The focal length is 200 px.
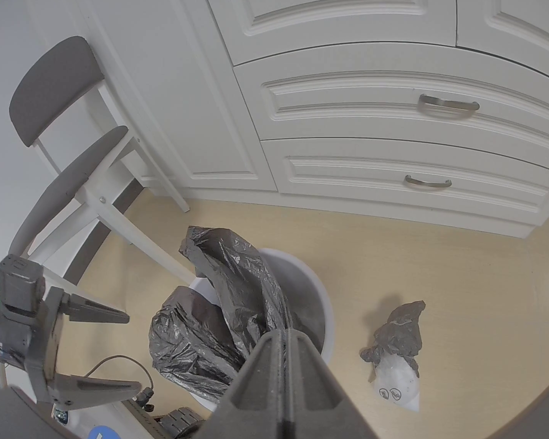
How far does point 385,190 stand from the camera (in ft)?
1.492

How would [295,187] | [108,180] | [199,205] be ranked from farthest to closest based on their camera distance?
1. [108,180]
2. [199,205]
3. [295,187]

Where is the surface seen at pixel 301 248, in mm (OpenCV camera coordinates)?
(78, 83, 561)

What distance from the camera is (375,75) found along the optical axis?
0.272m

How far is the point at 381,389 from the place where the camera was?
26.0cm

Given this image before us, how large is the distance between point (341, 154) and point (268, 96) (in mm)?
206

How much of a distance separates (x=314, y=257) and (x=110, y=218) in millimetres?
501

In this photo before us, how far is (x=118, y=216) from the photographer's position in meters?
0.357

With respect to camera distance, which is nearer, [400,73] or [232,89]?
[400,73]

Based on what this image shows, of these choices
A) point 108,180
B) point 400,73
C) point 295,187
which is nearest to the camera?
point 400,73

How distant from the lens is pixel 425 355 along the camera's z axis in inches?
11.71

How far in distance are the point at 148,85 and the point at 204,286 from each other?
549 millimetres

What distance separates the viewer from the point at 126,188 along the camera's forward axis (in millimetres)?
1037

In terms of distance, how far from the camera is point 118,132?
0.455 m

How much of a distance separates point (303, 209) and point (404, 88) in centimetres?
45.0

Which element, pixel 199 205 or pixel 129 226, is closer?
pixel 129 226

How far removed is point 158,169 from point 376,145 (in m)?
0.709

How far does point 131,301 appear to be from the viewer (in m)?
0.606

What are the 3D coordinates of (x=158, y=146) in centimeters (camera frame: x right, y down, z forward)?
(-42.0, -26.7, 64.5)

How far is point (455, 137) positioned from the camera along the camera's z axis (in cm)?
28.1

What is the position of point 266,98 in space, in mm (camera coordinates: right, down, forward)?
(-18, -256, 385)

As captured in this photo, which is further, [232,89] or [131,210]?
[131,210]

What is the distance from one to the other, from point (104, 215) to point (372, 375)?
64.0 cm
